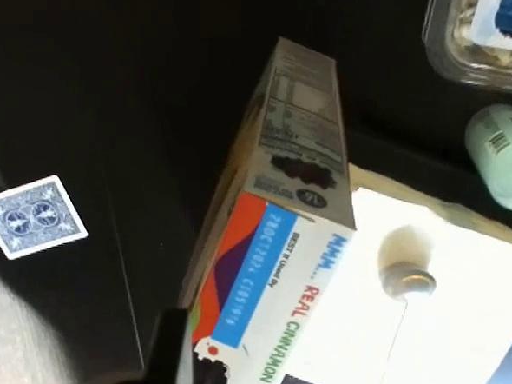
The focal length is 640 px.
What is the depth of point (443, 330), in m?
0.498
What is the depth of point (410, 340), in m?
0.507
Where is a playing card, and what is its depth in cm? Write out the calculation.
Position in the image: (30, 215)
Endpoints: (20, 186), (41, 249)
Span in pixels = √((41 - 20)² + (249 - 186)²) = 66 px
Actual span ≈ 6.4 cm
Distance from the camera = focal length × actual span / span in pixels = 640 × 6.4 / 66 = 62.1 cm
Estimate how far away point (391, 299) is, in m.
0.482
